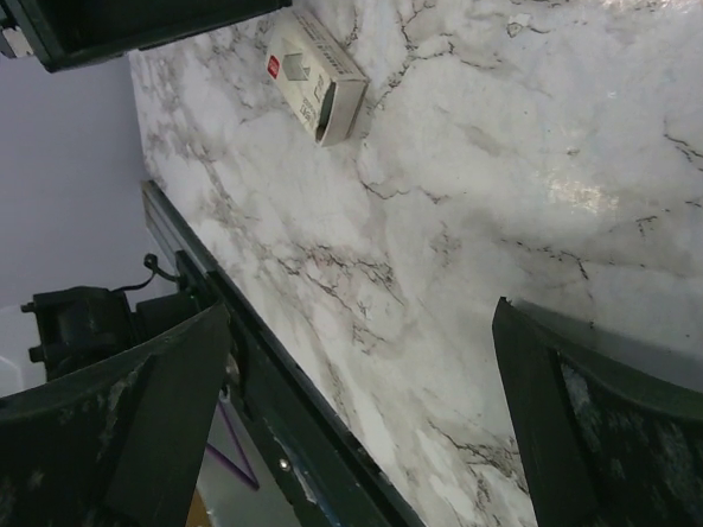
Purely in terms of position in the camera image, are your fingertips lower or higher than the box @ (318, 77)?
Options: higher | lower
lower
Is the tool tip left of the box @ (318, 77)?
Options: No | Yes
No
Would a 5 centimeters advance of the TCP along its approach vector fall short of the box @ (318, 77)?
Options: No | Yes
Yes
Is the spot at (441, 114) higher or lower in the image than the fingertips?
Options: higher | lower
higher
